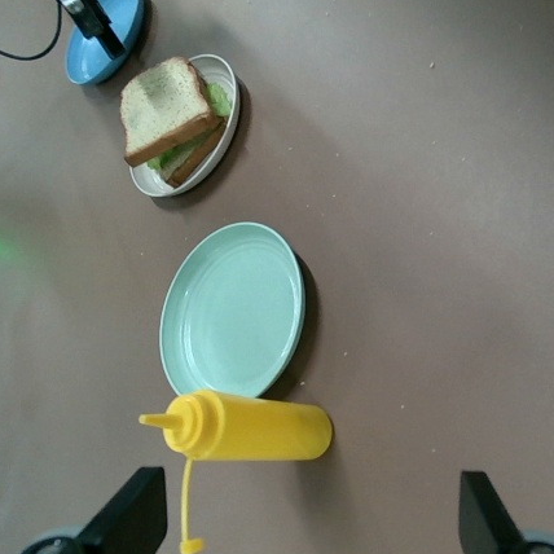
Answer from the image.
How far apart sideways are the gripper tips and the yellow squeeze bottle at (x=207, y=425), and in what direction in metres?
left: 0.080
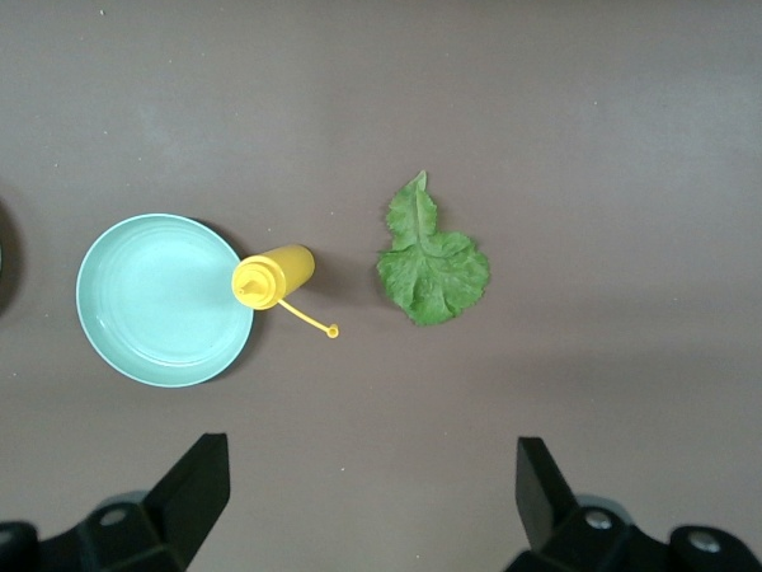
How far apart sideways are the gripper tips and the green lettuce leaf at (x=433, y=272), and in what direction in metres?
right: 0.042
